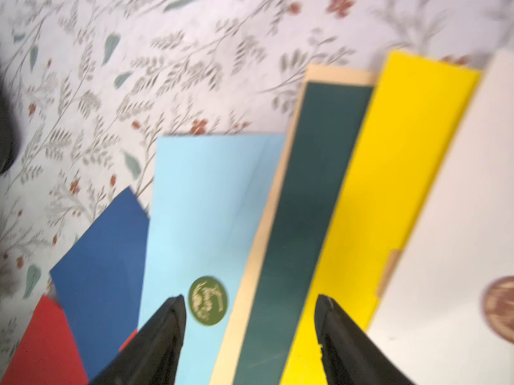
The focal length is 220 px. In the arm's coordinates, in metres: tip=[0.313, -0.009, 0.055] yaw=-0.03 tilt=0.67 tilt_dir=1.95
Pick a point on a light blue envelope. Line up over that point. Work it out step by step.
Light blue envelope: pixel (214, 173)
Spot straight below the gripper: (273, 281)
Offset right in the picture: about -0.044 m
Offset up in the picture: about 0.072 m
Picture right, in the arm's axes = (cos(yaw), sin(yaw)) = (cos(-0.03), sin(-0.03)) = (1.000, -0.030)
Picture up, in the arm's axes = (-sin(yaw), cos(yaw)) = (0.030, 1.000)
Move = offset right * picture right + offset up * picture up = -0.044 * (1.000, -0.030) + 0.072 * (0.030, 1.000) = (-0.042, 0.073) m
Target = tip + move = (0.313, -0.009) + (-0.042, 0.073) = (0.271, 0.064) m
Distance to move = sqrt((-0.042)^2 + 0.073^2) = 0.084 m
Lined up before the move (within 0.02 m)? 0.084 >= 0.02, so no
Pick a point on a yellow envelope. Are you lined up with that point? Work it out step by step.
Yellow envelope: pixel (422, 92)
Spot straight below the gripper: (273, 281)
Offset right in the picture: about 0.090 m
Offset up in the picture: about 0.106 m
Picture right, in the arm's axes = (cos(yaw), sin(yaw)) = (cos(-0.03), sin(-0.03)) = (1.000, -0.030)
Picture up, in the arm's axes = (-sin(yaw), cos(yaw)) = (0.030, 1.000)
Move = offset right * picture right + offset up * picture up = 0.090 * (1.000, -0.030) + 0.106 * (0.030, 1.000) = (0.093, 0.103) m
Target = tip + move = (0.313, -0.009) + (0.093, 0.103) = (0.406, 0.094) m
Distance to move = sqrt(0.093^2 + 0.103^2) = 0.139 m
Lined up (within 0.02 m)? 0.139 >= 0.02, so no
